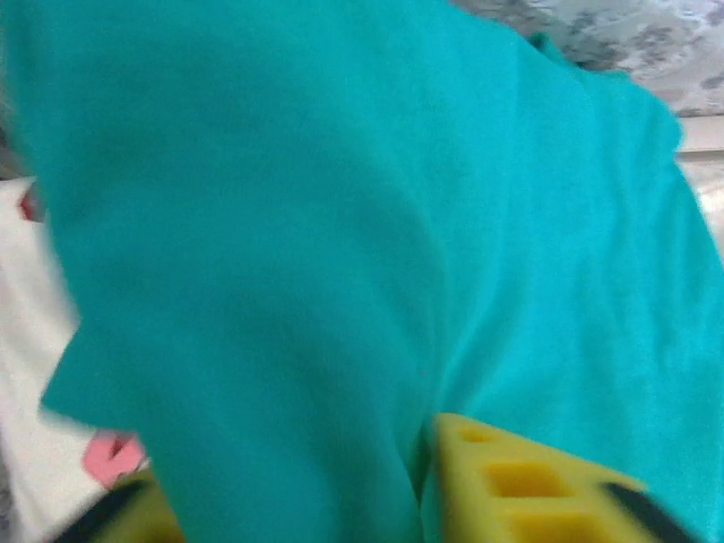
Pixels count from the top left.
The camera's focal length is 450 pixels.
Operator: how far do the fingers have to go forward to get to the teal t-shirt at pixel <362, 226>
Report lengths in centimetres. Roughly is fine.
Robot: Roughly 2cm.
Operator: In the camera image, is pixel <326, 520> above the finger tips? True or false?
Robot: False.
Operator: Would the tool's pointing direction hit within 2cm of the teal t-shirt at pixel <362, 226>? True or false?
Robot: false
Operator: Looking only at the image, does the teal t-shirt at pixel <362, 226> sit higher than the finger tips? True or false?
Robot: True.
